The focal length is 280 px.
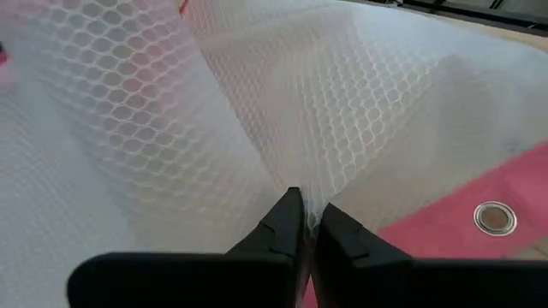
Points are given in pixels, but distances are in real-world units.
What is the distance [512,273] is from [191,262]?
4.1 cm

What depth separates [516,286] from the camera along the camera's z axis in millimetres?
35

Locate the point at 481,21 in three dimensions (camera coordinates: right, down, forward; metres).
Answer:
(0.144, -0.095, 0.192)

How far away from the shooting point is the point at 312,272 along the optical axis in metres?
0.087

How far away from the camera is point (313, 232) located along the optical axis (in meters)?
0.084

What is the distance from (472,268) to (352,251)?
1.08 inches

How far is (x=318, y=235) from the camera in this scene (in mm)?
79

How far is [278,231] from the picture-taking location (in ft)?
0.227

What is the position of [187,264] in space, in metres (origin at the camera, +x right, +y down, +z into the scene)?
(-0.011, 0.013, 0.034)

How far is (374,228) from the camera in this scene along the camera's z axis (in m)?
0.125

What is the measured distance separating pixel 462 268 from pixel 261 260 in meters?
0.025

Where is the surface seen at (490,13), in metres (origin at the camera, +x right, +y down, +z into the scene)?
(0.148, -0.099, 0.190)

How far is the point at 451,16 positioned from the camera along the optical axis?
20.4cm

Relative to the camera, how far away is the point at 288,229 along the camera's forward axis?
0.070m

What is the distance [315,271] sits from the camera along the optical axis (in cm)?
8.3
